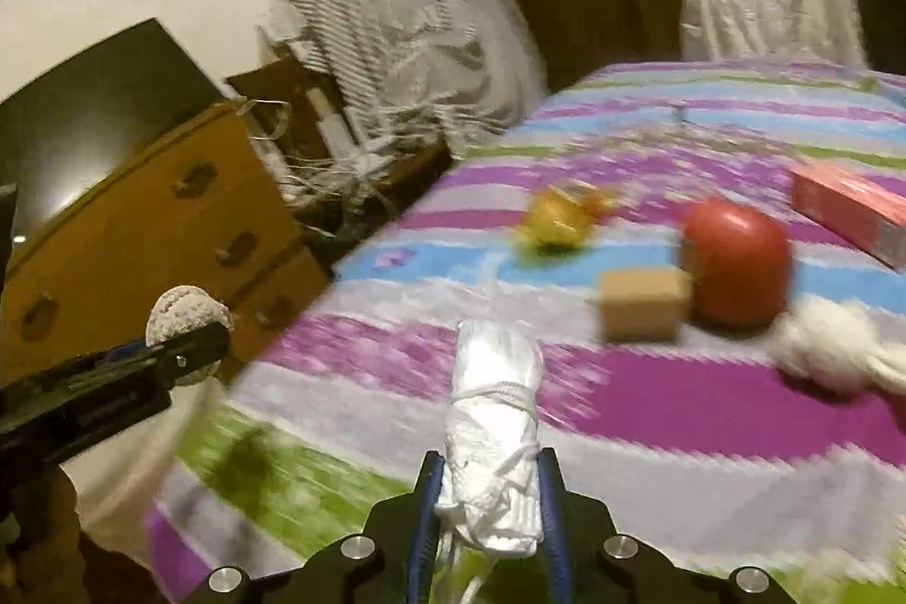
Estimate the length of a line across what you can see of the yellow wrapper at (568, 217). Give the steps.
Real span ≈ 5.7 cm
Edges: (538, 189), (591, 237)
Span in pixels = √((591 − 538)² + (237 − 189)²) = 72 px
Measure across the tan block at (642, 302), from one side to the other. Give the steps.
Real span ≈ 4.0 cm
Edges: (642, 268), (644, 342)
Span in pixels = √((644 − 642)² + (342 − 268)²) = 74 px
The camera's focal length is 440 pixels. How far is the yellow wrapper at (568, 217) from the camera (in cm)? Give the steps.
Distance from the camera = focal length × real span / span in pixels = 440 × 5.7 / 72 = 34.8 cm
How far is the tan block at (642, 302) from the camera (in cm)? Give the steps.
Distance from the camera = focal length × real span / span in pixels = 440 × 4.0 / 74 = 23.8 cm
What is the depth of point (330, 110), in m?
1.315
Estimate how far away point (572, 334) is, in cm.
25.2
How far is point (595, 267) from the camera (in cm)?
29.8
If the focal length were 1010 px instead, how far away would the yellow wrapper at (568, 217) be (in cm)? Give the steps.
Distance from the camera = focal length × real span / span in pixels = 1010 × 5.7 / 72 = 80.0 cm
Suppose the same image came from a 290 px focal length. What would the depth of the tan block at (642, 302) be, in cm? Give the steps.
Distance from the camera = focal length × real span / span in pixels = 290 × 4.0 / 74 = 15.7 cm
